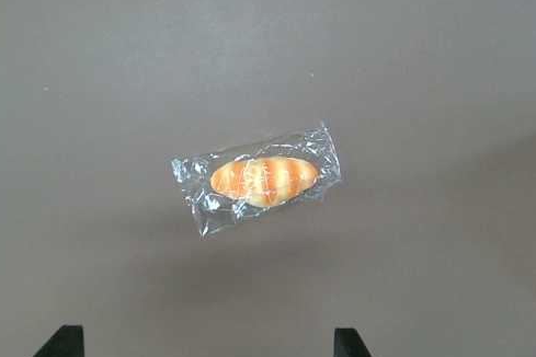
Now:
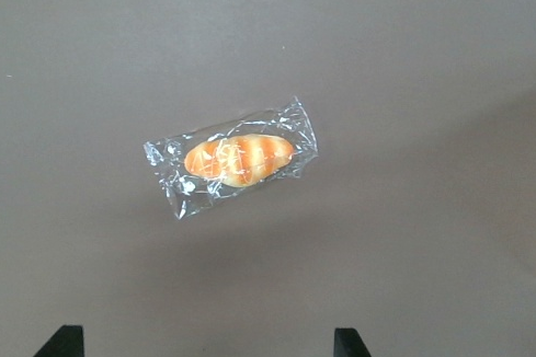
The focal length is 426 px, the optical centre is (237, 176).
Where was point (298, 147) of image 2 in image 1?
[323, 171]
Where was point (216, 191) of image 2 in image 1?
[240, 210]
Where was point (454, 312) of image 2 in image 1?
[467, 342]
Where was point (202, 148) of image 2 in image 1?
[229, 167]
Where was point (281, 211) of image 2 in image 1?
[301, 233]
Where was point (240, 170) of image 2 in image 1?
[266, 190]
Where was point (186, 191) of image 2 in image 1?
[211, 208]
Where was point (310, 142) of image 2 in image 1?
[334, 167]
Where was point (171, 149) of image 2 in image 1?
[198, 167]
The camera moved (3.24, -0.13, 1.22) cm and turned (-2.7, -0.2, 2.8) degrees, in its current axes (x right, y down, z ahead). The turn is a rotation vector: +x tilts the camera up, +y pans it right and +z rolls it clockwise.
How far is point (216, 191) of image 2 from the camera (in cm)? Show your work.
In image 1: (240, 210)
Lens distortion: small
Without the rotation = (240, 210) rotated by (2.7, 0.2, -2.8) degrees = (243, 190)
Disparity in x = 243 − 216 = 27 px
Pixels from centre = 243 − 237 = 6 px
Depth = (focal length × move right − pixels from centre × move ahead) ÷ disparity = (426 × 3.24 − 6 × 1.22) ÷ 27 = (1380.24 − 7.32) ÷ 27 = 1372.92 ÷ 27 = 50.8 cm
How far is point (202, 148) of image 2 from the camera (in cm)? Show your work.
In image 1: (229, 167)
Lens distortion: small
Without the rotation = (229, 167) rotated by (2.7, 0.2, -2.8) degrees = (230, 147)
Disparity in x = 230 − 202 = 28 px
Pixels from centre = 230 − 237 = -7 px
Depth = (focal length × move right − pixels from centre × move ahead) ÷ disparity = (426 × 3.24 − (-7) × 1.22) ÷ 28 = (1380.24 − (-8.54)) ÷ 28 = 1388.78 ÷ 28 = 49.6 cm
